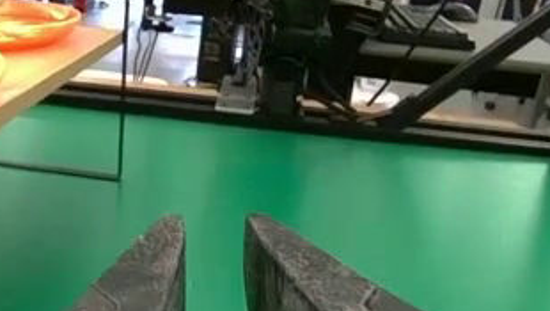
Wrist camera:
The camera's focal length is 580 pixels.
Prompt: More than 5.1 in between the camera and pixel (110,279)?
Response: No.

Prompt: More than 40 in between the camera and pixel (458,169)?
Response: No.

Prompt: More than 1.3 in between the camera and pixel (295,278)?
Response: Yes.

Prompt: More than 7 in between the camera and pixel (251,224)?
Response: No.

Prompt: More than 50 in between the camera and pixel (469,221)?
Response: No.

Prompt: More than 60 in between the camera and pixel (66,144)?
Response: No.

